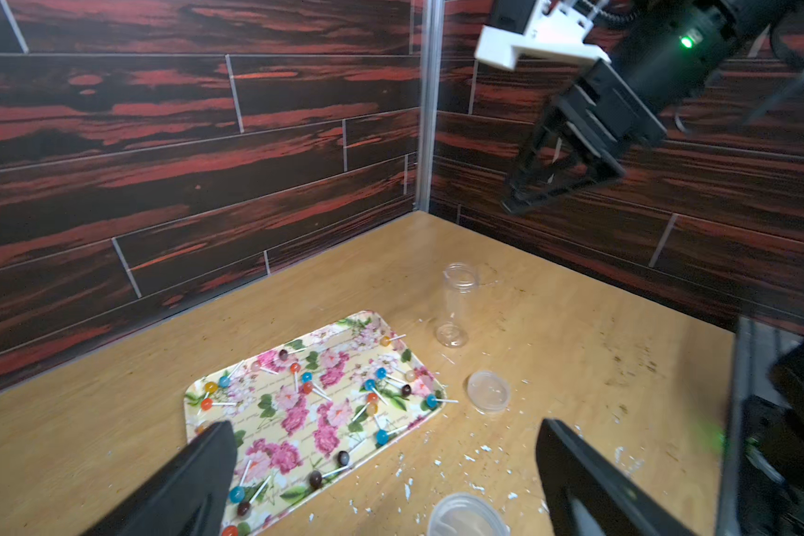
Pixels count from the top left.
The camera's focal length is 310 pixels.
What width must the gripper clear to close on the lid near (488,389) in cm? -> ~5.9 cm.
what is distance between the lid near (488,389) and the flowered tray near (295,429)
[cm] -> ~25.8 cm.
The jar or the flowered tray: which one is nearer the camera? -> The flowered tray.
